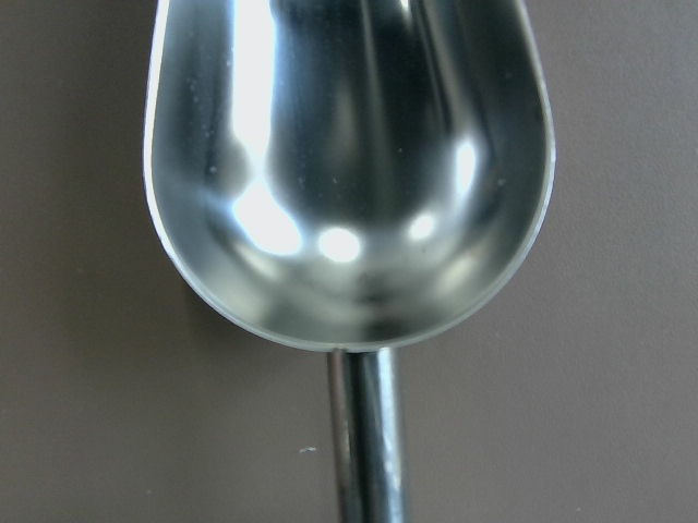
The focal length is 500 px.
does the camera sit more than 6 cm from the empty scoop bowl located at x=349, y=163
Yes.
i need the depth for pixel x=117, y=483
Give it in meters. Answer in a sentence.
The z-distance from the camera to pixel x=117, y=483 is 0.179 m.
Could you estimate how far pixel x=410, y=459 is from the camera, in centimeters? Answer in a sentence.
In this image, the depth of pixel x=410, y=459 is roughly 17.6 cm.
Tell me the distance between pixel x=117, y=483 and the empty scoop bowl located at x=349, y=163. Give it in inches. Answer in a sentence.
The distance separating pixel x=117, y=483 and the empty scoop bowl located at x=349, y=163 is roughly 5.6 in.
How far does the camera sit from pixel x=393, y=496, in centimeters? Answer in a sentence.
The camera sees pixel x=393, y=496 at a depth of 16.5 cm.
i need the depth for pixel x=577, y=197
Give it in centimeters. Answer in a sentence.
Relative to the camera, pixel x=577, y=197 sits at a depth of 16.3 cm.
